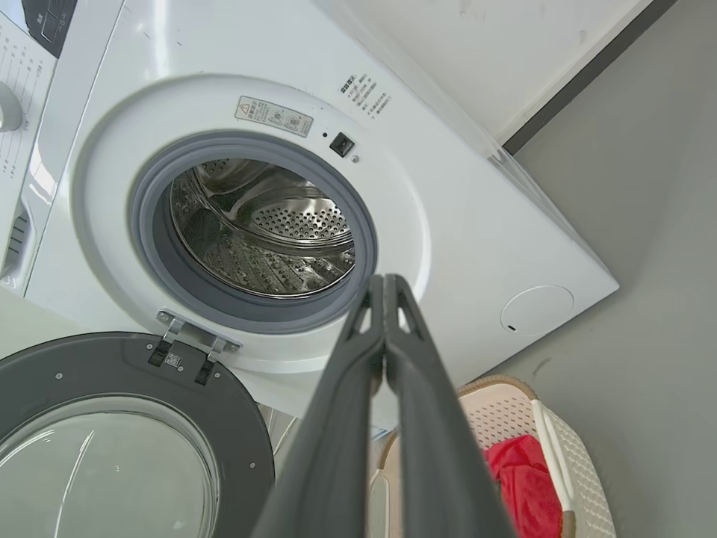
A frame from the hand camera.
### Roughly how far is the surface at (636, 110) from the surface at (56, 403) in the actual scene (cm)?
111.1 centimetres

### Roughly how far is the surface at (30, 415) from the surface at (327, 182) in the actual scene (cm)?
47.6 centimetres

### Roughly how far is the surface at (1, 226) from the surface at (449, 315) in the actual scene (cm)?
63.8 centimetres

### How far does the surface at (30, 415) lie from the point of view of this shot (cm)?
47.1 centimetres

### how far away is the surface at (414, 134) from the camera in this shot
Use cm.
39.8 centimetres

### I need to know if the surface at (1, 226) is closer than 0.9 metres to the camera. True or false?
true

